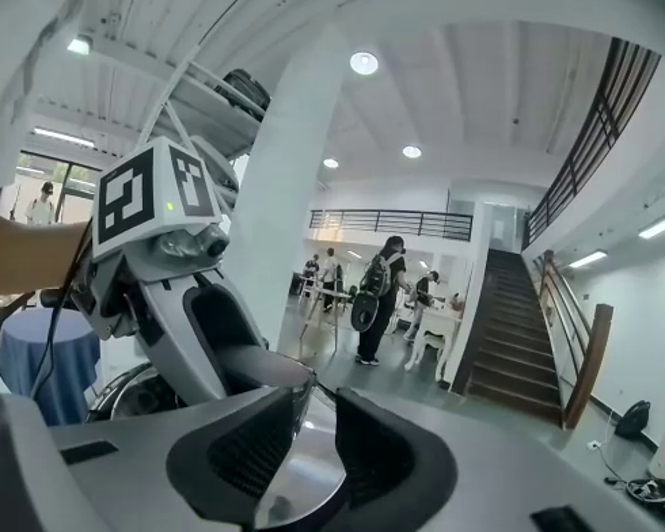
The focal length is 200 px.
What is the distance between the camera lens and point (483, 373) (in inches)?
75.03

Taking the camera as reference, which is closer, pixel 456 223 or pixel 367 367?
pixel 367 367

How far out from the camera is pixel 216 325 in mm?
166

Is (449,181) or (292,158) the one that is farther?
(449,181)

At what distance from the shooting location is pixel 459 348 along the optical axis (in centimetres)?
189.5

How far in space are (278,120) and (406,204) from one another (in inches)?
259.73

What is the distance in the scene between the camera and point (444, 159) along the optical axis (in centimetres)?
616.6

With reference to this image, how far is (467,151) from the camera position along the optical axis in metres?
5.732

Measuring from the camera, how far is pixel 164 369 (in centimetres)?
8.7

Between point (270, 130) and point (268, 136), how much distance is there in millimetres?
31

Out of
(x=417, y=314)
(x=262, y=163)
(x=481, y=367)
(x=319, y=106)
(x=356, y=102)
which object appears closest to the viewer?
(x=262, y=163)

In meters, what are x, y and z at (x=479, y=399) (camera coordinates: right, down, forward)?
(1.573, 1.342, 1.645)

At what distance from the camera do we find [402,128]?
5.850 meters

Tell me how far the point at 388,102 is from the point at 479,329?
608.5 cm

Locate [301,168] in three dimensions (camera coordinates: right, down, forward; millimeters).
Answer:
(-134, -446, 899)

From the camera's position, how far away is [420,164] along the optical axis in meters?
6.625

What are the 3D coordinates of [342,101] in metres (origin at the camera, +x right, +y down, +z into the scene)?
(0.365, -4.805, 5.217)

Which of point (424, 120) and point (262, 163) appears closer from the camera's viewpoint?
point (262, 163)

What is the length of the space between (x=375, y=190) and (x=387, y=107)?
2.801m

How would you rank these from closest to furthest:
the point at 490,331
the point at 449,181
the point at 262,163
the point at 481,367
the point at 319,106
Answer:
the point at 262,163, the point at 319,106, the point at 481,367, the point at 490,331, the point at 449,181

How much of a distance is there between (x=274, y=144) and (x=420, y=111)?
20.961 ft

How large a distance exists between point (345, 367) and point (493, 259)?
470.2cm

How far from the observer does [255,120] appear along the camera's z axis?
92.5cm
